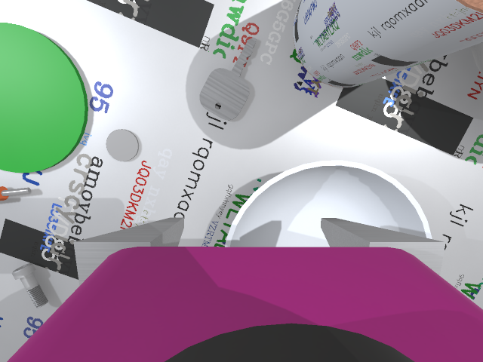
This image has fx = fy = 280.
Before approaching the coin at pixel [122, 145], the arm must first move 83 mm to the left and 36 mm up.
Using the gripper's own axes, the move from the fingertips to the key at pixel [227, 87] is 14 mm to the left, 72 mm up and 45 mm forward.
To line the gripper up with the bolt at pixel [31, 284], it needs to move 152 mm to the left.
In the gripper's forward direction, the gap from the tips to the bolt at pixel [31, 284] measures 36 mm.
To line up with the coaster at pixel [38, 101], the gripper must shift left.
